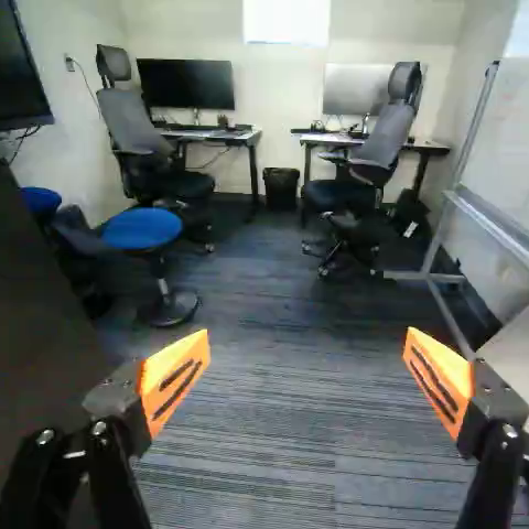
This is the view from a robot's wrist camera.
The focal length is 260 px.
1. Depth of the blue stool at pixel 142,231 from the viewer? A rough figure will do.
about 4 ft
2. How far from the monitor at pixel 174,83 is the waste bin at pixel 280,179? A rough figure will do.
about 4 ft
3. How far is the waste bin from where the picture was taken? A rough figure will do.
about 9 ft
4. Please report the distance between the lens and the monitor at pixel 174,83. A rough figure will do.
about 7 ft
